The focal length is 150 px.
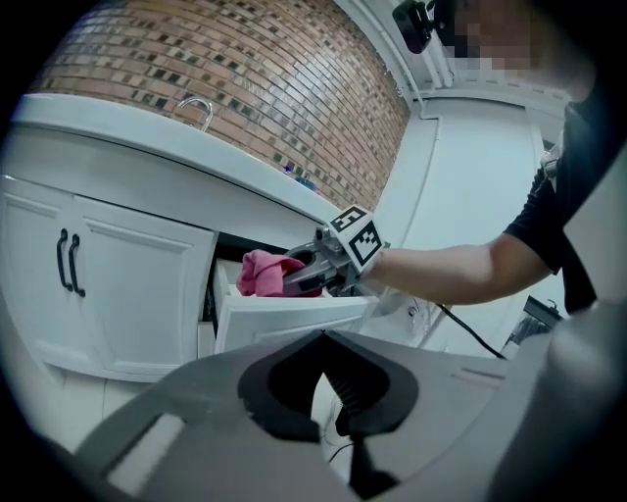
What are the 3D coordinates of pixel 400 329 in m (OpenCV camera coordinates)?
(0.401, 0.370, 0.607)

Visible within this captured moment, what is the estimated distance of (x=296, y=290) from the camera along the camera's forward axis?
0.212 m

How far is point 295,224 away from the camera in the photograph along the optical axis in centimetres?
34.2

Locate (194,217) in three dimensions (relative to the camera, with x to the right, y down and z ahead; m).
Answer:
(-0.214, -0.063, 0.213)

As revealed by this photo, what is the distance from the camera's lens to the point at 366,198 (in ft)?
3.851

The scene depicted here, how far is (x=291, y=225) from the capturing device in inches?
13.29

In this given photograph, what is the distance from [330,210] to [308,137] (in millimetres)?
646

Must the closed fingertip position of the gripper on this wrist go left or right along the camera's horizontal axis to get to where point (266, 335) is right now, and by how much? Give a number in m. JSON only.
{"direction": "left", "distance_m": 0.058}

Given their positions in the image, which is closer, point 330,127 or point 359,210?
point 359,210

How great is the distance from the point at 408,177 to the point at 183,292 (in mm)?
1609

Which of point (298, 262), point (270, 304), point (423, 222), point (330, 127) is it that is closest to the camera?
point (270, 304)

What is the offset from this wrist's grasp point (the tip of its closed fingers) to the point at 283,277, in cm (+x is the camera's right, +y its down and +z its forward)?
(-5.5, -1.7, 9.8)

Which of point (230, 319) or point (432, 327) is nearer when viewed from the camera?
point (230, 319)

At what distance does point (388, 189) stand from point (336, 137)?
0.724 m

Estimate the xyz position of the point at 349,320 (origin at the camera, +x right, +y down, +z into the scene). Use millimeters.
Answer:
(58, 119, 245)

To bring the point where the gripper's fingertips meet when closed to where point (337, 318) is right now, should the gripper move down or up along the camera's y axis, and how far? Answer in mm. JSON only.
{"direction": "down", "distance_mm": 46}

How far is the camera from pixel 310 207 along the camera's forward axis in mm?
308

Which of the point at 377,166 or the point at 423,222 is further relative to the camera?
the point at 377,166

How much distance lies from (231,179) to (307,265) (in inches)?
7.36

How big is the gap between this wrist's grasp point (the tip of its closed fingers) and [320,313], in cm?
7.2

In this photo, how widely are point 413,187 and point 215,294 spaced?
4.883 feet

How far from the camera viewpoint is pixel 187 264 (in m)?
0.229

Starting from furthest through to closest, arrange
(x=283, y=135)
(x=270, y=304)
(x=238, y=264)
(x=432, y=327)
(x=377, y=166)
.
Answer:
(x=377, y=166), (x=283, y=135), (x=432, y=327), (x=238, y=264), (x=270, y=304)

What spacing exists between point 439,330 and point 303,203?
1167mm

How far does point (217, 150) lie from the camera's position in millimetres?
167

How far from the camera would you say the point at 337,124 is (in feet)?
2.473

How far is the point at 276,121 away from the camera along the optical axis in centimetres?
57.2
